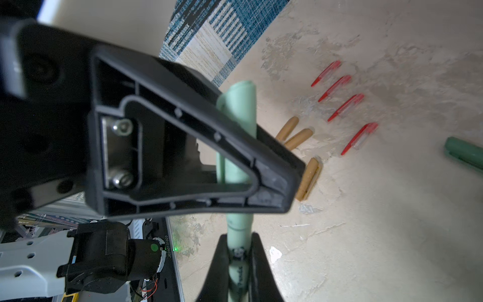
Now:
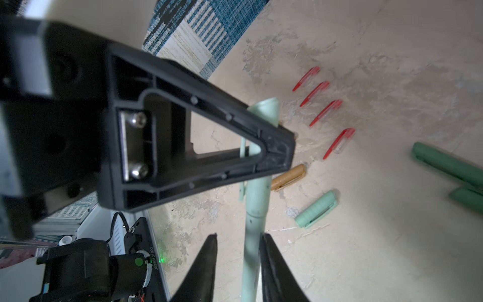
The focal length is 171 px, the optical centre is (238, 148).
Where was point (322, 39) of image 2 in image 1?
[345, 33]
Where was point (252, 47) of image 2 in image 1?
[271, 45]
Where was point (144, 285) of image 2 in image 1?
[158, 270]
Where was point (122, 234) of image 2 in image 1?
[141, 222]
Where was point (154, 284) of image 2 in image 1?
[167, 271]
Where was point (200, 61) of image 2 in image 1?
[220, 61]
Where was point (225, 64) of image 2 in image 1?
[244, 63]
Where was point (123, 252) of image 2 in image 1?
[141, 237]
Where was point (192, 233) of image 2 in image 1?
[204, 224]
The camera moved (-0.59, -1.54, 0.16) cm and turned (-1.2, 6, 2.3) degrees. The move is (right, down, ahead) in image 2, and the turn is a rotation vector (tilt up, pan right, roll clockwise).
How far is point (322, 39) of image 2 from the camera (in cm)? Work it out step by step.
In image 1: (345, 33)
Lens distortion: small, but non-square pixels can throw off triangulation
Depth by eye: about 30.1 cm
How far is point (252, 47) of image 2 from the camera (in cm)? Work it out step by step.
In image 1: (271, 45)
Lens distortion: small, but non-square pixels can throw off triangulation
Depth by eye: about 39.5 cm
